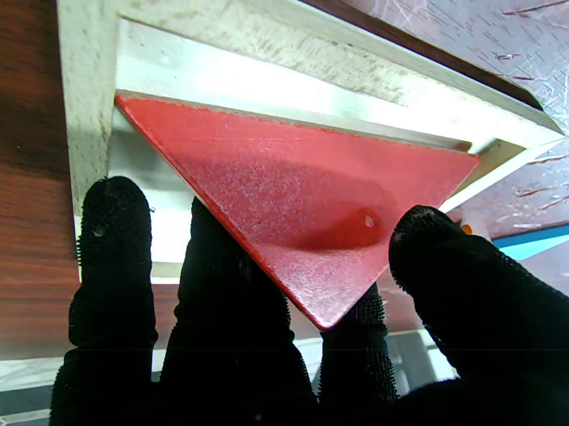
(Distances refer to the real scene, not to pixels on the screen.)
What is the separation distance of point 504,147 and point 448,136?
29 mm

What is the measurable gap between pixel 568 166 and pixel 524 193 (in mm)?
25

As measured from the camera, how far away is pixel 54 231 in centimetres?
14.1

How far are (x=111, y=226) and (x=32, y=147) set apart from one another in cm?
4.6

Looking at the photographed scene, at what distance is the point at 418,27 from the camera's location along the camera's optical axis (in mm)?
87

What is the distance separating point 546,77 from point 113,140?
14.4cm

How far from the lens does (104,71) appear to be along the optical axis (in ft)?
0.236

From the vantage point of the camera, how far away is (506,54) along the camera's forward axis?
3.94 inches

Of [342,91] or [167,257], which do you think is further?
[167,257]

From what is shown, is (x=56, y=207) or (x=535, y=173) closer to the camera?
(x=56, y=207)

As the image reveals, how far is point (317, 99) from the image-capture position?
98mm

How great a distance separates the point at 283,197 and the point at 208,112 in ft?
0.105

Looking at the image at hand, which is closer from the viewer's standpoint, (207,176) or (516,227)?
(207,176)

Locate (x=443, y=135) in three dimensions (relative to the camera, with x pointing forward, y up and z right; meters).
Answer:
(0.126, 0.030, 0.061)

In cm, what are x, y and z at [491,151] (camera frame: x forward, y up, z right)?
(14.0, 2.6, 8.8)

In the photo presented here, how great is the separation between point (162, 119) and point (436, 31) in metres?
0.077

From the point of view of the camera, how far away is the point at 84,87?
0.244 ft

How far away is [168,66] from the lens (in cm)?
8.0

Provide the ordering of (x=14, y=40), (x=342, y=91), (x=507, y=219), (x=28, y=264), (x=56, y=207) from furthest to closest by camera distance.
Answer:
(x=507, y=219) > (x=28, y=264) > (x=56, y=207) > (x=342, y=91) > (x=14, y=40)

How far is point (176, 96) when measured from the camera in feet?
0.285

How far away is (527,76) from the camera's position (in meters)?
0.110

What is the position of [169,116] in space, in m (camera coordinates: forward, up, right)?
(0.086, 0.026, -0.031)

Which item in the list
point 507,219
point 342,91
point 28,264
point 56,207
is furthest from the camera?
point 507,219
